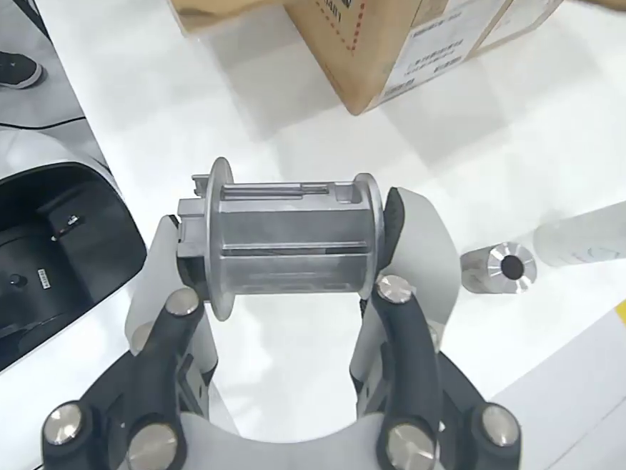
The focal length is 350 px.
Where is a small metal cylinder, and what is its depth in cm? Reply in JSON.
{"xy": [503, 268], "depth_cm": 26.4}
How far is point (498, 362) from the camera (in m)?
0.284
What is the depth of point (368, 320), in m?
0.085
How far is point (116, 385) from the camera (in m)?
0.075
